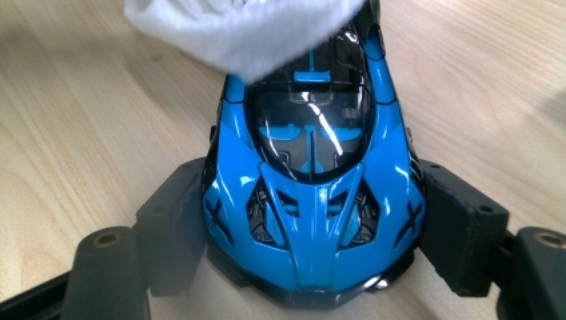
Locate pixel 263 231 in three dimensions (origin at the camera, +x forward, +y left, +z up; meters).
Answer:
(0.084, 0.005, -0.021)

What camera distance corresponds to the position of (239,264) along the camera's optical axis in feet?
0.269

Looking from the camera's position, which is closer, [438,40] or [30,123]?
[30,123]

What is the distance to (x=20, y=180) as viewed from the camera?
0.370 ft

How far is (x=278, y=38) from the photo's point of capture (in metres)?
0.093

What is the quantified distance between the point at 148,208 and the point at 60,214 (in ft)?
0.225

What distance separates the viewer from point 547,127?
125 mm

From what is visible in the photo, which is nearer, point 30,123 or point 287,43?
point 287,43

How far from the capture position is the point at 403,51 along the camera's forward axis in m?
0.151

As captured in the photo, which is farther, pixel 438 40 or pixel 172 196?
pixel 438 40

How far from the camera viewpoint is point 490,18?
165 millimetres

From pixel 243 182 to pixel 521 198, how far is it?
0.343 ft

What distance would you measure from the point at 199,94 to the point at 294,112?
0.067 m

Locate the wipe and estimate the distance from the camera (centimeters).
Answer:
(242, 27), 9.2 centimeters

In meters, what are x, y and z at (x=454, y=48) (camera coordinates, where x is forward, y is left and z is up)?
(0.152, -0.091, 0.059)

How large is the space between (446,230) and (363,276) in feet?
0.082

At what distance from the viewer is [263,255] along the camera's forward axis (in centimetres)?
8.1

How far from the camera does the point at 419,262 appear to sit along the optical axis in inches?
3.83
